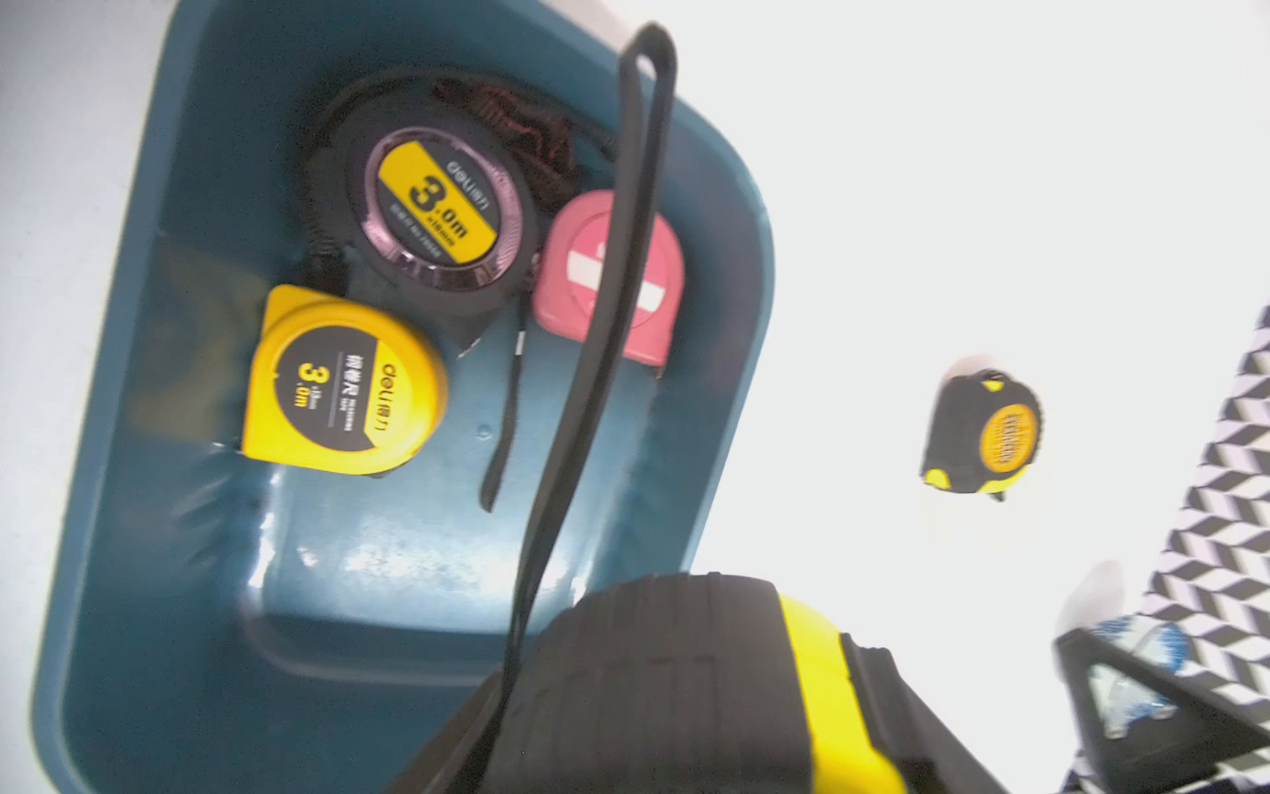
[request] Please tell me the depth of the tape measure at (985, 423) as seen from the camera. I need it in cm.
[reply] I'd estimate 28.4 cm.
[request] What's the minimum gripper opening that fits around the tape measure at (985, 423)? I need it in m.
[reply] Maybe 0.074 m.
